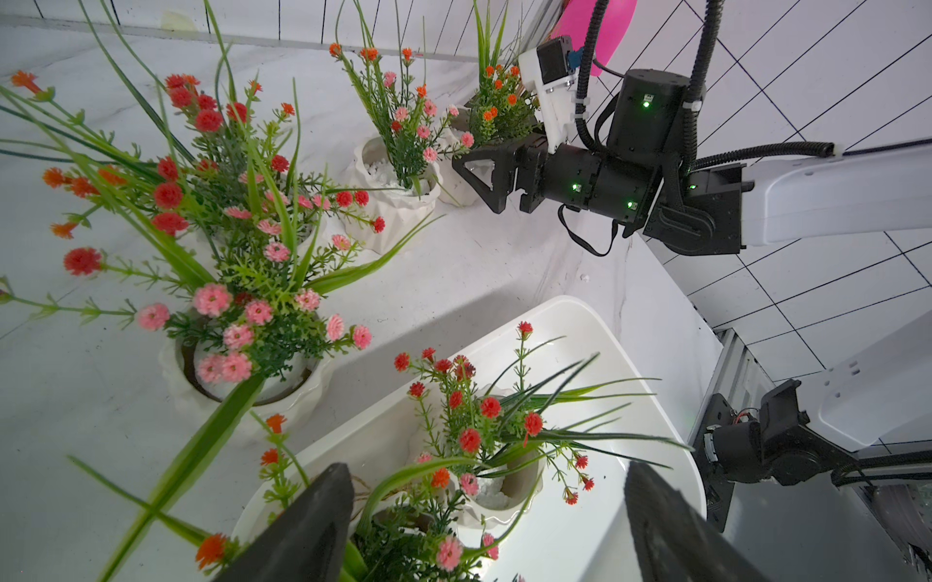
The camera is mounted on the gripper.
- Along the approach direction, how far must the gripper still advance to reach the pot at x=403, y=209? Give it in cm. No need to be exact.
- about 24 cm
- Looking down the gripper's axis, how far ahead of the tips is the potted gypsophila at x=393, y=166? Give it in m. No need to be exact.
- about 0.25 m
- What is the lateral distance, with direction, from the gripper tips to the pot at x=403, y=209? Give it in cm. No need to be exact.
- 7 cm left
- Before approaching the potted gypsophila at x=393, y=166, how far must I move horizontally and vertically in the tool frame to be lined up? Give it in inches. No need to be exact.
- 3 in left / 2 in up
